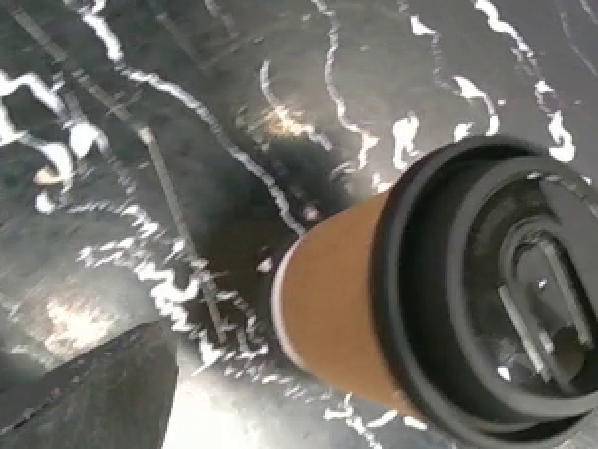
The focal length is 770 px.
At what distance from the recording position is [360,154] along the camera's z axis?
0.30m

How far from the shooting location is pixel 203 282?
270mm

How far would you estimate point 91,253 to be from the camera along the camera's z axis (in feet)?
0.84

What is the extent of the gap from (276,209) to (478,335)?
11.5cm

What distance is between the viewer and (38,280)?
247 mm

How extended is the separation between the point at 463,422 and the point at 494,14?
21.4 cm

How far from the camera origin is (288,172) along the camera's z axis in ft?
0.95

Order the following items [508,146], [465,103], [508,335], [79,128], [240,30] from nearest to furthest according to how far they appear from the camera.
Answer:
[508,335] < [508,146] < [79,128] < [240,30] < [465,103]

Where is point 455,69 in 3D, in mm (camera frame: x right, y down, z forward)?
(68, -67, 330)

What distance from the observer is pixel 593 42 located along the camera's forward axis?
0.37 m

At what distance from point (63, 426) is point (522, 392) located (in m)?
0.12

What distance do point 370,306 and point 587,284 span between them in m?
0.06

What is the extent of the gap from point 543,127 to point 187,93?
170mm

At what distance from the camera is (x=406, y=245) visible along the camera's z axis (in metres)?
0.20

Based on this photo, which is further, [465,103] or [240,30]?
[465,103]

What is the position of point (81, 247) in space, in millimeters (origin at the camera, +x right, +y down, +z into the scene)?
(-67, 7, 254)

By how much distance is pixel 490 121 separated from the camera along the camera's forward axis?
1.101ft

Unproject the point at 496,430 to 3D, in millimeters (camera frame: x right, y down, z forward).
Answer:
(53, 55, 198)

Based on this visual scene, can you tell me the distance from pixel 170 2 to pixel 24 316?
0.12m

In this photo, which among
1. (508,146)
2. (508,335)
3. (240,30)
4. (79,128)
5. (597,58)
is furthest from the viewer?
(597,58)

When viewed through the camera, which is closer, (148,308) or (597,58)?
(148,308)

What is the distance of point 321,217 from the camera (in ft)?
0.96

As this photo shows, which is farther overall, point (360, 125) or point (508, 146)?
point (360, 125)
